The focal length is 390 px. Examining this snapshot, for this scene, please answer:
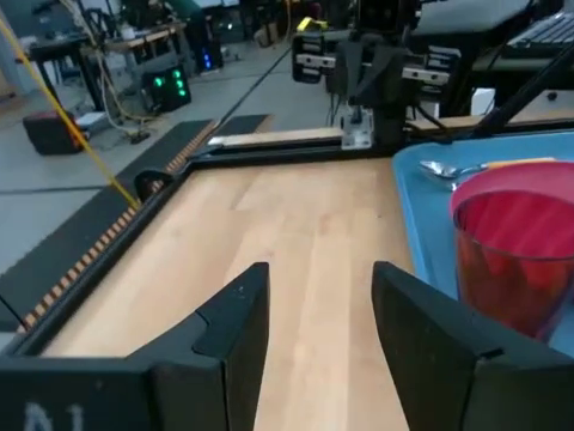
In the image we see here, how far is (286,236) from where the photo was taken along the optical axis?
50.3 centimetres

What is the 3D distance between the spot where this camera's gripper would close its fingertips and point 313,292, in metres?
0.30

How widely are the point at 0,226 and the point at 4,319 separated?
105.6 centimetres

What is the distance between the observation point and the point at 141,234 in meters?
0.56

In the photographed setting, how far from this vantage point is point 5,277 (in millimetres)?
1972

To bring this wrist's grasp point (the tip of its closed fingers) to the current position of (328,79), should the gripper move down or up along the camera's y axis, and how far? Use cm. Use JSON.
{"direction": "up", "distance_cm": 18.2}

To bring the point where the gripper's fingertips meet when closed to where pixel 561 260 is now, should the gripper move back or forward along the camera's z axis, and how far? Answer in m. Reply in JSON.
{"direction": "forward", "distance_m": 0.126}

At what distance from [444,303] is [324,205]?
1.584 ft

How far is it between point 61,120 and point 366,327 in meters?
3.85

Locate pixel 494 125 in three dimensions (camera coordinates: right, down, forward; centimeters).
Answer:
(33.7, -14.6, 62.8)

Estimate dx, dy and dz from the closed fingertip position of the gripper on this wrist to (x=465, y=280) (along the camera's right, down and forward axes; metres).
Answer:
(0.122, 0.028, 0.175)

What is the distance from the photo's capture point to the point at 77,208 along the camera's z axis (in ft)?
8.42

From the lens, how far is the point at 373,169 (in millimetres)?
634

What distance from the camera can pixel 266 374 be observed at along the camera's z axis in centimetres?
32.7

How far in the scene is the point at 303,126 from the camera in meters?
3.26

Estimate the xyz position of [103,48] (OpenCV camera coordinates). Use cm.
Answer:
(-185.9, -168.9, 389.6)

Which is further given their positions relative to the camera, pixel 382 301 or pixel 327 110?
pixel 327 110

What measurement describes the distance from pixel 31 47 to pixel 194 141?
1.77m

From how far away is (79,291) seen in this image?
1.446 feet

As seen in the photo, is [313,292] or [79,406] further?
[313,292]

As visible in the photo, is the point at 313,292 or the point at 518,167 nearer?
the point at 313,292

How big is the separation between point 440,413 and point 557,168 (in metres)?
0.54

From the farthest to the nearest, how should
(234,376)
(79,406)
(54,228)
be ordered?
(54,228) → (234,376) → (79,406)

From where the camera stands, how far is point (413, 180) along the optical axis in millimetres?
577

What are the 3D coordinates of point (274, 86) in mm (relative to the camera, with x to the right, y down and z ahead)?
(-152, -1556, 4703)

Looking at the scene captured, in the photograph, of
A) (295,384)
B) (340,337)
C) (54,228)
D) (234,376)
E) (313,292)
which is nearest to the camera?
(234,376)

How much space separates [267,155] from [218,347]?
2.174ft
